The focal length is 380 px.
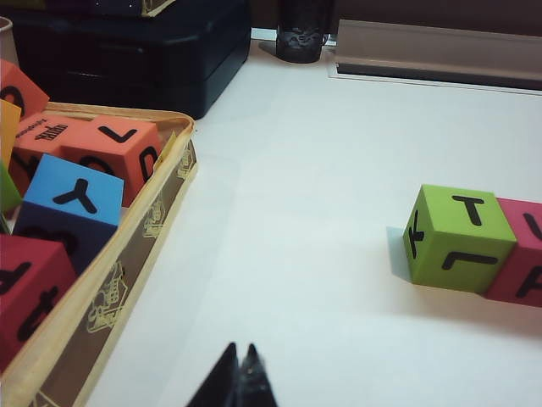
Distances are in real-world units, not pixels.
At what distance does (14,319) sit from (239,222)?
0.162 meters

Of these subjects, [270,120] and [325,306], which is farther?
[270,120]

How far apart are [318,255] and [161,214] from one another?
0.120 m

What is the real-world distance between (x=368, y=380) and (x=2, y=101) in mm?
289

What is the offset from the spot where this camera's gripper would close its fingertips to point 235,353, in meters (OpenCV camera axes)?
(-0.014, 0.041, 0.110)

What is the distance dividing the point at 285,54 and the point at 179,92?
26.9cm

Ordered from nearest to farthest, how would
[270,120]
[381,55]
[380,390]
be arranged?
[380,390] < [270,120] < [381,55]

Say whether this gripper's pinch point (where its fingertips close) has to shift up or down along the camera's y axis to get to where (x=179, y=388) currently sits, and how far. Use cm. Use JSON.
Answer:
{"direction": "down", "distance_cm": 5.8}

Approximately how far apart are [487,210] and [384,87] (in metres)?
0.343

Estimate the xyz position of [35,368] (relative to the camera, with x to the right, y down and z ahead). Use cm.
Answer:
(-9.9, 6.7, 15.6)

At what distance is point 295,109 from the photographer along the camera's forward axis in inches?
18.83

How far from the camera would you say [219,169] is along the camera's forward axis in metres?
0.365

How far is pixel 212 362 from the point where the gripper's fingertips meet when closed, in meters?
0.132

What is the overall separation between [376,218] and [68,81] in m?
0.347

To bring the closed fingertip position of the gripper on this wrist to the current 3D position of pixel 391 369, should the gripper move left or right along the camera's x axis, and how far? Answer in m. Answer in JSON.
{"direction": "right", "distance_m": 0.073}

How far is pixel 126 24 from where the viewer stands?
0.402 metres

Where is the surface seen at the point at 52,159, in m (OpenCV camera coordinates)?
(-0.142, -0.028, 0.242)

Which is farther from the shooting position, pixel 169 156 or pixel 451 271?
pixel 169 156

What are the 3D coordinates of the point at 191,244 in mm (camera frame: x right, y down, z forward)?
(-64, 30, 285)

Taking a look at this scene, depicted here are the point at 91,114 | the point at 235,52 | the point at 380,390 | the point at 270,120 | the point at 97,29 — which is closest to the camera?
the point at 380,390

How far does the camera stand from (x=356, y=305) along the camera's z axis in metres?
0.250

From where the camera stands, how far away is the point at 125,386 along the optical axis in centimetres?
20.1

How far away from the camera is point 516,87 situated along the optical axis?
1.916ft

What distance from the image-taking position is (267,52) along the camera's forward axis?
64.8 cm

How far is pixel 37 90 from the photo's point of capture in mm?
332

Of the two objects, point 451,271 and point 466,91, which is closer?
point 451,271

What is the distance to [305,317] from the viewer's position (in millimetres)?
240
